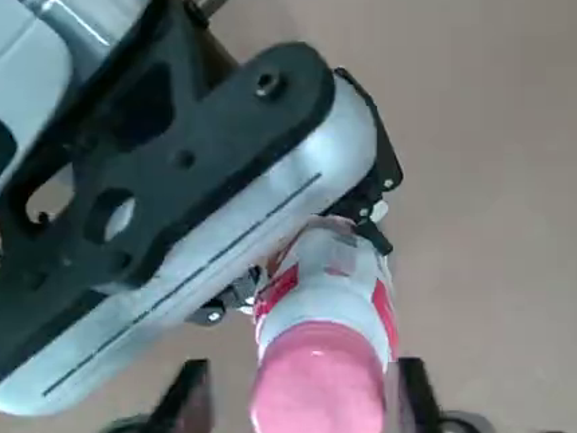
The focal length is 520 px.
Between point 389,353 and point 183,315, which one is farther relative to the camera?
point 389,353

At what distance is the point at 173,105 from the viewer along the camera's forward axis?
4.92 inches

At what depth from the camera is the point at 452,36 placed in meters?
0.32

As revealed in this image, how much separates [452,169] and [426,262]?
0.06 m

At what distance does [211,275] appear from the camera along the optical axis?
0.409 ft

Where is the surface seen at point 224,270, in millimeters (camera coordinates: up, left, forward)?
(-13, 15, 126)

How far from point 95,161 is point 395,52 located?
24.1 cm

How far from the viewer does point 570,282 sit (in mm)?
332

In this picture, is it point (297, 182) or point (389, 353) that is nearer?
point (297, 182)

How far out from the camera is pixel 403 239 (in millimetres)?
339

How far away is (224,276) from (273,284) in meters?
0.08

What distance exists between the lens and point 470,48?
1.040ft

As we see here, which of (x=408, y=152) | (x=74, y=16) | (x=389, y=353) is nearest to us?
(x=74, y=16)

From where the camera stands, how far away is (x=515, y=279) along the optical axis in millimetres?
336

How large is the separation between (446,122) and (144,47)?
0.763 feet

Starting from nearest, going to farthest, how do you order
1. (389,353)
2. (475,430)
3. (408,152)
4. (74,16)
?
(475,430) → (74,16) → (389,353) → (408,152)

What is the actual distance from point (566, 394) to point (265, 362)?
0.944 ft

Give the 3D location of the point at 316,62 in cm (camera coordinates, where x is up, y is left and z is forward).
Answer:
(3.2, -0.6, 10.6)

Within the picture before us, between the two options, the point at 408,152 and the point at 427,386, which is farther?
the point at 408,152

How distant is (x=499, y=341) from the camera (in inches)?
13.50

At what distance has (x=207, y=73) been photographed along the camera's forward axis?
0.13m

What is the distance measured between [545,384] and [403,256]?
0.437 feet

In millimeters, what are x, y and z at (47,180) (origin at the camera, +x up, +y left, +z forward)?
(10, 65, 147)
